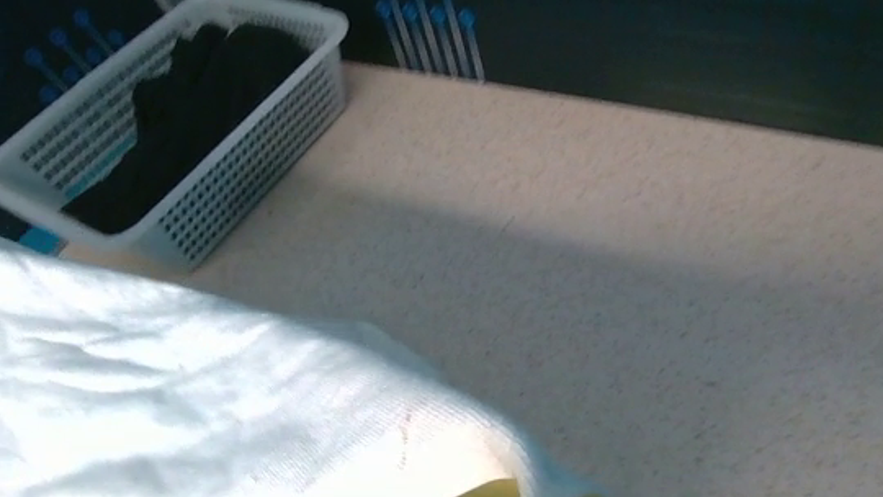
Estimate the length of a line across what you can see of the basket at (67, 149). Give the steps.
True span ≈ 35.3 cm
Edges: (62, 236), (334, 12)
Apparent span = √((334 - 62)² + (236 - 12)²) = 352 px
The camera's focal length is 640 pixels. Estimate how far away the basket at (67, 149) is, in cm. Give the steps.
Distance = focal length · true span / apparent span = 640 · 35.3 / 352 = 64.2 cm
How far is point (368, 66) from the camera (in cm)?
81.1
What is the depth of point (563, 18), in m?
0.63
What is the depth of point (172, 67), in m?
0.71
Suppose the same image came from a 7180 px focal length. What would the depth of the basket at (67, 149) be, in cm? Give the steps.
Distance = focal length · true span / apparent span = 7180 · 35.3 / 352 = 720.0 cm
